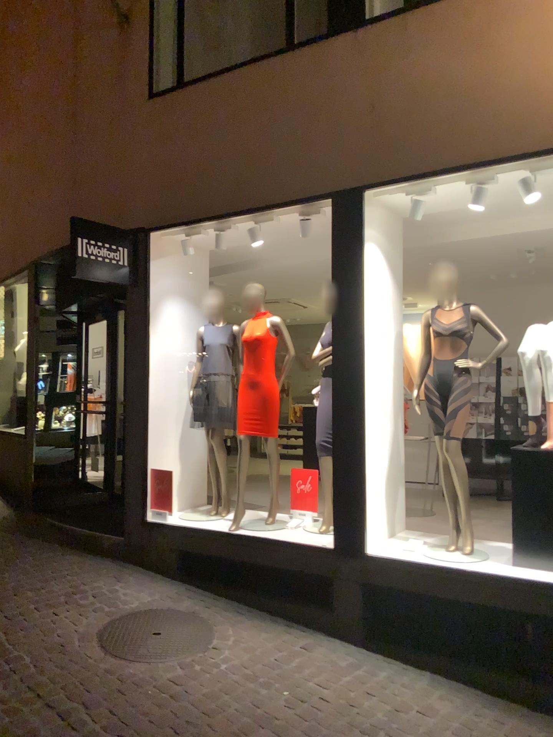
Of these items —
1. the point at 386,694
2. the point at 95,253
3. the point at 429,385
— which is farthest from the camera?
the point at 95,253

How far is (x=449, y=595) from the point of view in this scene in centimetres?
360

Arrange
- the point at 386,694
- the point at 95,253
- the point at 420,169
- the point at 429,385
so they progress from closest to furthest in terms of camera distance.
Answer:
1. the point at 386,694
2. the point at 420,169
3. the point at 429,385
4. the point at 95,253

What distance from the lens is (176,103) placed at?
4.87m

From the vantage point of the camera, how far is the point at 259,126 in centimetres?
448

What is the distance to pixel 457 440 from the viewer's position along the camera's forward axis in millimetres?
3977

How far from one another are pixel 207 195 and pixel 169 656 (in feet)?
10.5

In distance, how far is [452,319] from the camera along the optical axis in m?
4.02

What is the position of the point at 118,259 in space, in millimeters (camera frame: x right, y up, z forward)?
(-1263, 815, 4914)

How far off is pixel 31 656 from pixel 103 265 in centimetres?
287

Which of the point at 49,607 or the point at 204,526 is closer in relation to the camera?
the point at 49,607

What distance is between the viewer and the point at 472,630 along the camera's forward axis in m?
3.52

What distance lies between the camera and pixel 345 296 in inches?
168

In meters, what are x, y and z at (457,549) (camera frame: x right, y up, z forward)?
(1.16, -1.21, 3.90)

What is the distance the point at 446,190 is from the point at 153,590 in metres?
3.41

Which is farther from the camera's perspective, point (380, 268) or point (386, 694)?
point (380, 268)

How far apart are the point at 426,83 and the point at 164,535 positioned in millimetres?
3714

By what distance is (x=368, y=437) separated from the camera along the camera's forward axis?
408cm

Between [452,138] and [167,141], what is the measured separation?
2320 mm

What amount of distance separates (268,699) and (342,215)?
2996 millimetres

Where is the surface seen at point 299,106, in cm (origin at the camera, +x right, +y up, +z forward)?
(17, 179, 430)

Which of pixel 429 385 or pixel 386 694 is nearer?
pixel 386 694

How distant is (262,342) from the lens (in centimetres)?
473
